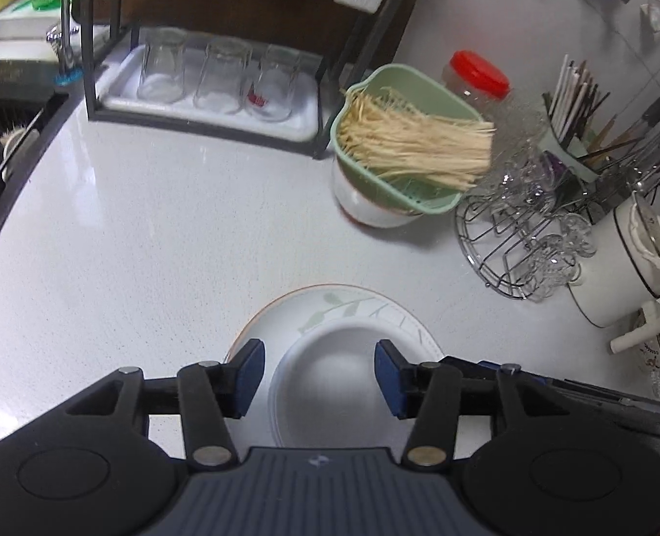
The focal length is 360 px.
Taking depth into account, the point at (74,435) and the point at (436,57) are 559 millimeters apart.
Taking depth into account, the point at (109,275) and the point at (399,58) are 461 millimeters apart.
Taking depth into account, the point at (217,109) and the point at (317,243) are 204 millimeters apart.
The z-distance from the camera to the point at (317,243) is 369 millimeters.
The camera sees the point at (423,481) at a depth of 53 millimeters.
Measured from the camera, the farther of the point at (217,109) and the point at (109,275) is the point at (217,109).
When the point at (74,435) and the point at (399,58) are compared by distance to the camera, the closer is the point at (74,435).
